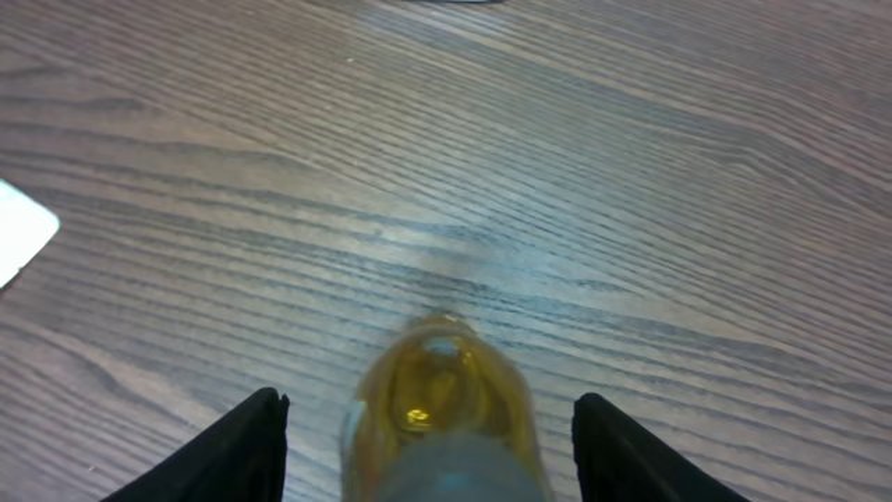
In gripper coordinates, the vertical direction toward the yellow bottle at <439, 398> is down.
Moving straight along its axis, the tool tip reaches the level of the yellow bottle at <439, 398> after 0.069 m.
